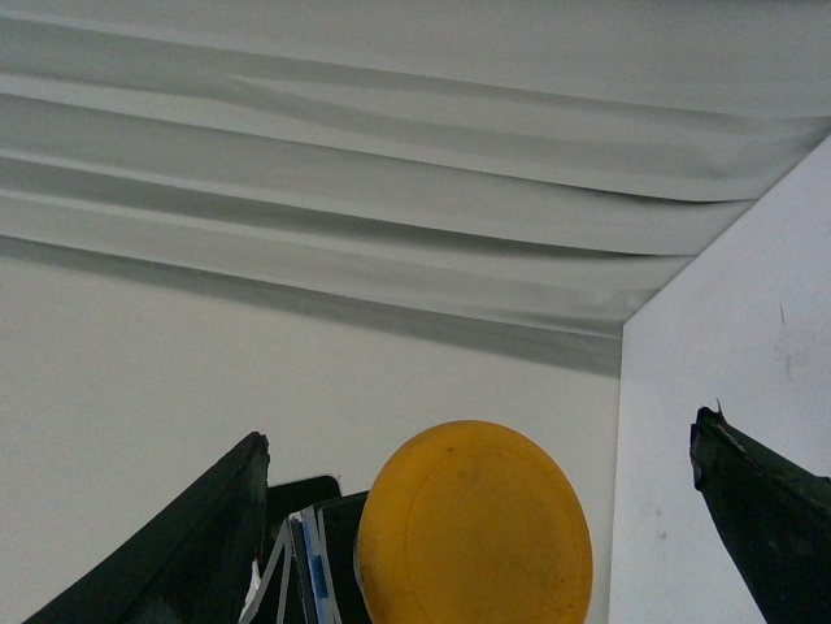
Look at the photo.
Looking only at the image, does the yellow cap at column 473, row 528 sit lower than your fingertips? Yes.
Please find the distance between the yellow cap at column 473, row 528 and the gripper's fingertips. Around 0.8in, I'd say.
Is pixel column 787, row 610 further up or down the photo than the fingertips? In the photo, pixel column 787, row 610 appears further down.
